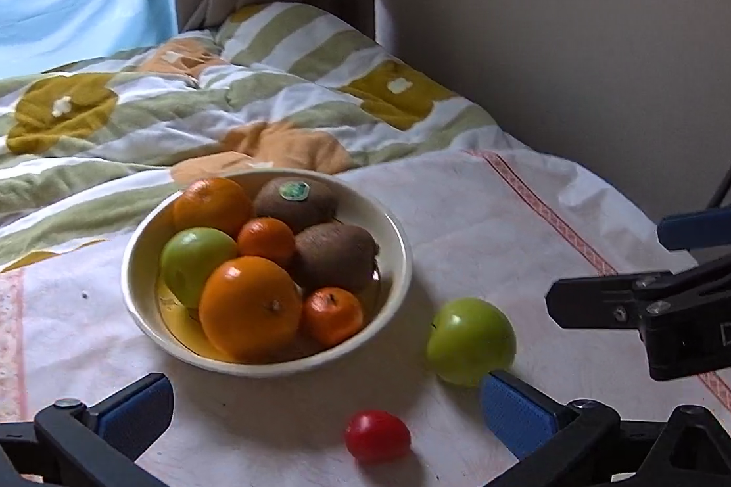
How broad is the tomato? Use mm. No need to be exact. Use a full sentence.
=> The tomato is roughly 36 millimetres across.
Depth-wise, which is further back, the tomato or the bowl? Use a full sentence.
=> Comparing how far the tomato and the bowl are from the camera, the farther is the bowl.
